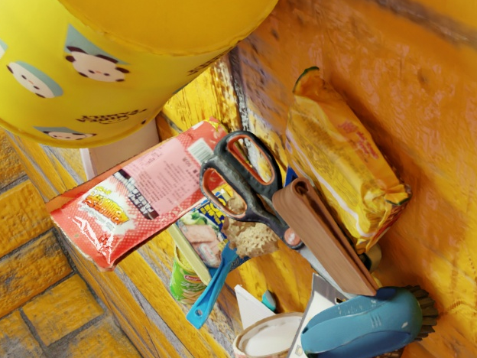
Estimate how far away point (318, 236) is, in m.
0.601
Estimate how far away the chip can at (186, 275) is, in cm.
112.7
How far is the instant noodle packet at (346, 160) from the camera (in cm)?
55.1
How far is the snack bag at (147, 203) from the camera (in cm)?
76.9
